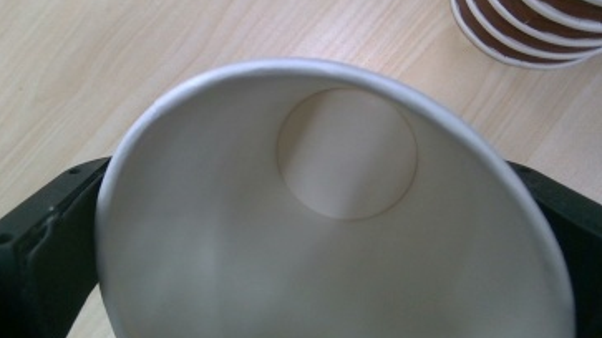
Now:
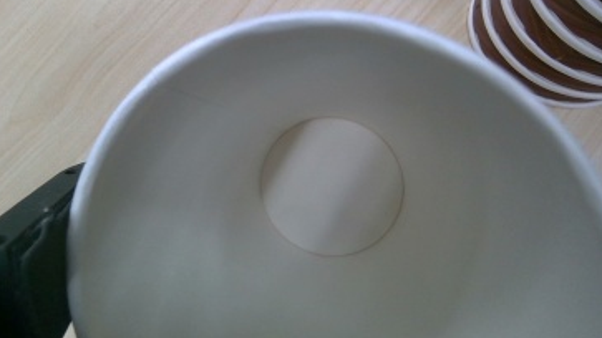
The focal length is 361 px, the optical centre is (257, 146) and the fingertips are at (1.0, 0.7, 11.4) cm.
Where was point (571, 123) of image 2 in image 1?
[541, 87]
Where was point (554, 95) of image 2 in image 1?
[527, 58]
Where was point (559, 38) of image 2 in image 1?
[526, 5]
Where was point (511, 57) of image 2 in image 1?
[487, 23]
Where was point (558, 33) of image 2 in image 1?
[524, 0]
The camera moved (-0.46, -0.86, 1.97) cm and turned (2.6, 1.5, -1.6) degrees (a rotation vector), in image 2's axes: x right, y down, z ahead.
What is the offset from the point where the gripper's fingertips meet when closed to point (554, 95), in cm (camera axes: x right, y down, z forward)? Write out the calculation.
In image 1: (527, 58)
Lens distortion: small
Corrected for the turn = (527, 58) rotated by (-2.6, -1.5, 1.6) degrees = (512, 84)
Parallax in x = 512 - 554 = -42 px
Pixels from centre = 512 - 257 = 255 px
Depth = (focal length × move right - pixels from centre × move ahead) / parallax = (361 × (-0.46) - 255 × 1.97) / (-42) = (-166.06 - 502.35) / (-42) = -668.41 / (-42) = 15.9 cm
Right of the camera = (x - centre x) × depth / focal length = (554 - 257) × 15.9 / 361 = 13.1 cm
Down from the camera = (y - centre y) × depth / focal length = (95 - 146) × 15.9 / 361 = -2.2 cm
Offset = (right, down, depth) - fingertips = (13.1, -2.2, 15.9) - (1.0, 0.7, 11.4) = (12.1, -2.9, 4.5) cm
Between the fingers? no
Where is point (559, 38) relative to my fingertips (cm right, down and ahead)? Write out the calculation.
In image 1: (526, 5)
Lens distortion: small
Corrected for the turn = (526, 5) rotated by (-2.6, -1.5, 1.6) degrees = (511, 33)
Parallax in x = 511 - 559 = -48 px
Pixels from centre = 511 - 257 = 254 px
Depth = (focal length × move right - pixels from centre × move ahead) / parallax = (361 × (-0.46) - 254 × 1.97) / (-48) = (-166.06 - 500.38) / (-48) = -666.44 / (-48) = 13.9 cm
Right of the camera ≈ 11.8 cm
Down from the camera ≈ -4.2 cm
Offset = (right, down, depth) - fingertips = (11.8, -4.2, 13.9) - (1.0, 0.7, 11.4) = (10.8, -4.9, 2.5) cm
Between the fingers? no
